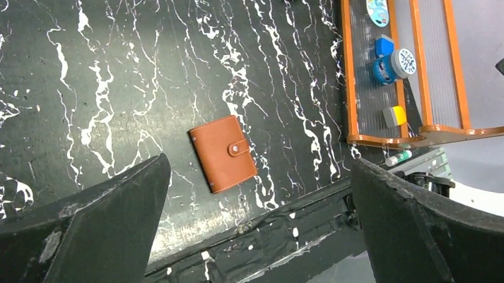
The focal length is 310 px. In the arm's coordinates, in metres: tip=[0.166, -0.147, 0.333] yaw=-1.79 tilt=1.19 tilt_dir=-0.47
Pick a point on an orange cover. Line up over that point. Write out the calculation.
Orange cover: pixel (218, 139)
Spot straight below the gripper: (137, 184)
Offset right in the picture ≈ 0.110 m
Offset up in the picture ≈ 0.071 m
Picture right, in the arm's axes = (cos(yaw), sin(yaw)) = (cos(-1.79), sin(-1.79)) = (-0.217, -0.976)
Picture up, in the arm's axes = (-sin(yaw), cos(yaw)) = (0.976, -0.217)
Move = offset right · picture right + offset up · picture up = 0.110 · (-0.217, -0.976) + 0.071 · (0.976, -0.217) = (0.045, -0.123) m
Target = tip + move = (0.166, -0.147) + (0.045, -0.123) = (0.211, -0.270) m
Length of the move = √(0.045² + (-0.123)²) = 0.131 m
Already lined up (within 0.02 m)? 0.131 ≥ 0.02, so no
